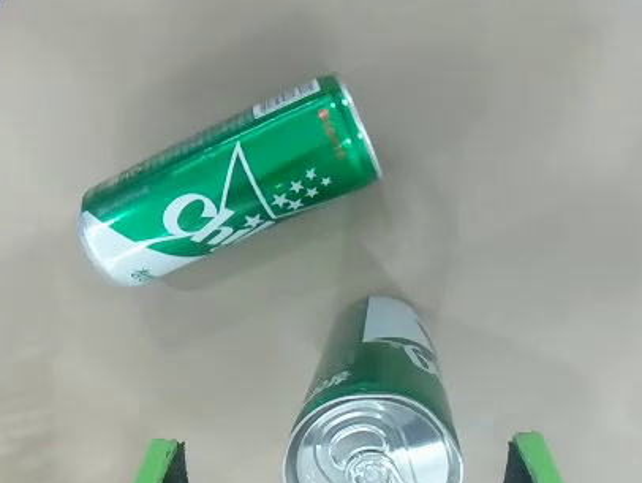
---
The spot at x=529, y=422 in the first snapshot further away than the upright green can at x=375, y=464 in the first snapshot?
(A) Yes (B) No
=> (A)
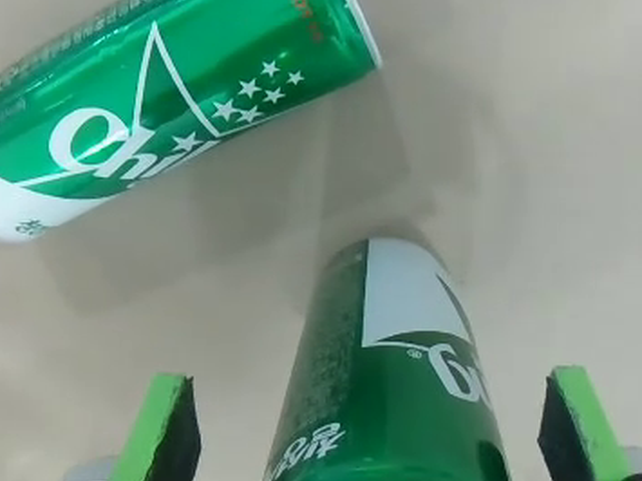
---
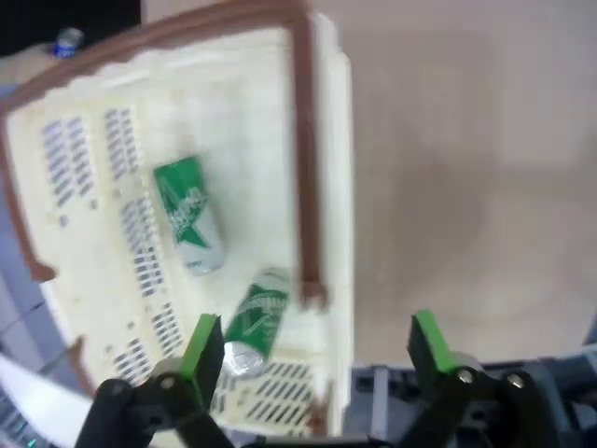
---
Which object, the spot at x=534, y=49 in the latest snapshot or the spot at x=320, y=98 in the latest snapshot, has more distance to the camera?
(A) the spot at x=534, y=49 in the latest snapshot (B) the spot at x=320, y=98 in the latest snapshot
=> (A)
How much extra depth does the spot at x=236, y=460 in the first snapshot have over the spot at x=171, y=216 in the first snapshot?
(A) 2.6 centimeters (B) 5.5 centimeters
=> (B)
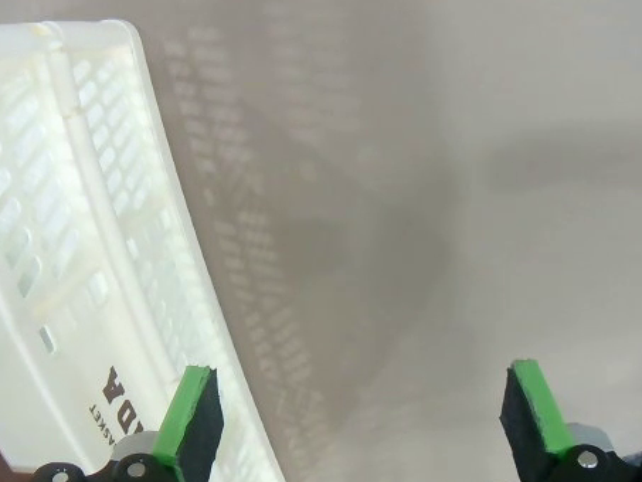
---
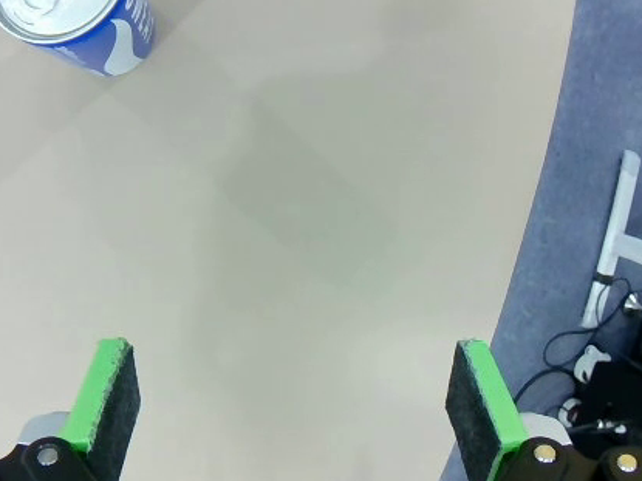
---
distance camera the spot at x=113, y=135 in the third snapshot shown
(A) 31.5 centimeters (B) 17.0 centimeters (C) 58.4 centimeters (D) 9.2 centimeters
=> (A)
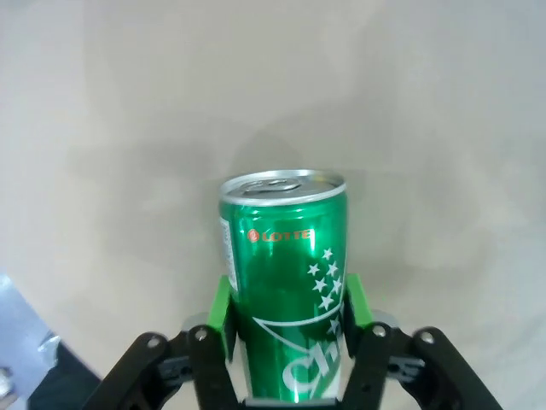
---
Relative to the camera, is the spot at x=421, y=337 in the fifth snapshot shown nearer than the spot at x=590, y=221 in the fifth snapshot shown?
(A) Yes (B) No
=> (A)
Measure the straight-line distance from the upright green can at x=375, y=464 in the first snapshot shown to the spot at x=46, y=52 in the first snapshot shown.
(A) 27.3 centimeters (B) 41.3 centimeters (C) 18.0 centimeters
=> (A)
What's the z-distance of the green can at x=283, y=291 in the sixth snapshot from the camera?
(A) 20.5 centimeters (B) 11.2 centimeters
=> (B)
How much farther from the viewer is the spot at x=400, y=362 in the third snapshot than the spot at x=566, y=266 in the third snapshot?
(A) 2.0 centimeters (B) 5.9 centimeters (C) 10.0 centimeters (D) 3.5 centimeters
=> (C)
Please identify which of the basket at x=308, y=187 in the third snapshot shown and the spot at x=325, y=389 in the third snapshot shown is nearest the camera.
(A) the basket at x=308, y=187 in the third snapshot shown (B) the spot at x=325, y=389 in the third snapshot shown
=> (A)
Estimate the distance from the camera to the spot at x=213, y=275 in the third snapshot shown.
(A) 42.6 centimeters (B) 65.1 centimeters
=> (A)
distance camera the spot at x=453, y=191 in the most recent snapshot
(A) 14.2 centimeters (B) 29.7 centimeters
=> (A)
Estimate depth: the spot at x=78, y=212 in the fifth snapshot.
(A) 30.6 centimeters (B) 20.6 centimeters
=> (A)
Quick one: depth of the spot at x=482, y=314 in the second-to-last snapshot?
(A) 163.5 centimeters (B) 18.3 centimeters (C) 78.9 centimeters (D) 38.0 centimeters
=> (D)
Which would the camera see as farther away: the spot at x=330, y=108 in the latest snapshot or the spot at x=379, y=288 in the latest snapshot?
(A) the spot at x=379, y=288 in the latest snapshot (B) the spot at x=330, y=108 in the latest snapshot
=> (A)
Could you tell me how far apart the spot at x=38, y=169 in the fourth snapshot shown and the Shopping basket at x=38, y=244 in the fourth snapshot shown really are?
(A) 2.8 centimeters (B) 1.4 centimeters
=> (A)
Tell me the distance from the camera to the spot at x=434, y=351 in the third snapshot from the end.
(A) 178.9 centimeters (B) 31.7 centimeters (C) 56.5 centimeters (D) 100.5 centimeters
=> (B)
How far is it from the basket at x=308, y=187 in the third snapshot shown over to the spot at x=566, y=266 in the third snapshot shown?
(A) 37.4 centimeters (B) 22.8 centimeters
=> (A)
